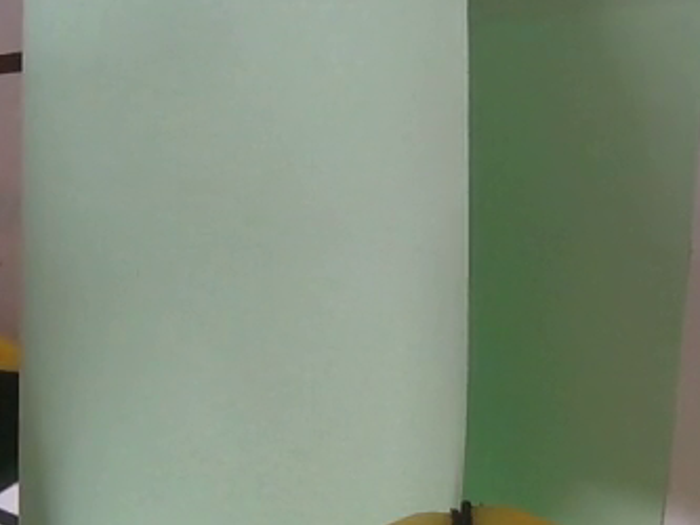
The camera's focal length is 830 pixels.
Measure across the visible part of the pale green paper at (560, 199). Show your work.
Actual size ≈ 3.0 cm
Endpoints: (471, 192), (691, 211)
Apparent size = √((691 - 471)² + (211 - 192)²) = 221 px
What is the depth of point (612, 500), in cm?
10.6
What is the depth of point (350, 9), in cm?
11.7
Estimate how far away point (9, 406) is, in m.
0.147
